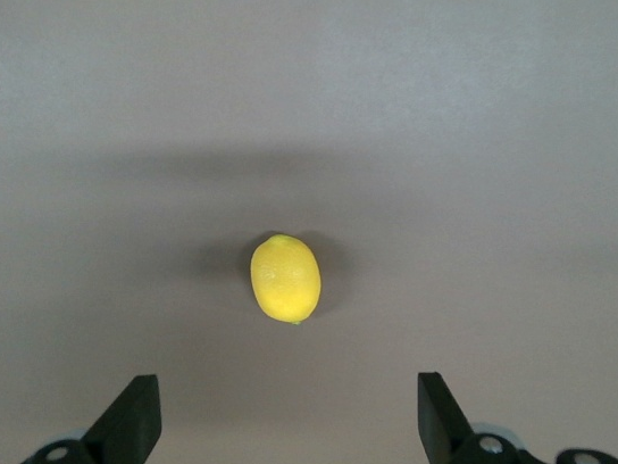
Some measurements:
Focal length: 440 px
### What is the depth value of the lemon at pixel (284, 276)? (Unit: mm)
371 mm

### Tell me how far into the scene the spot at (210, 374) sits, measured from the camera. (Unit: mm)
480 mm

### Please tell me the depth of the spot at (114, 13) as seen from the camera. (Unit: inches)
15.8 in

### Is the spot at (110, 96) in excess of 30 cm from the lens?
yes

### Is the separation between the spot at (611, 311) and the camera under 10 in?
no

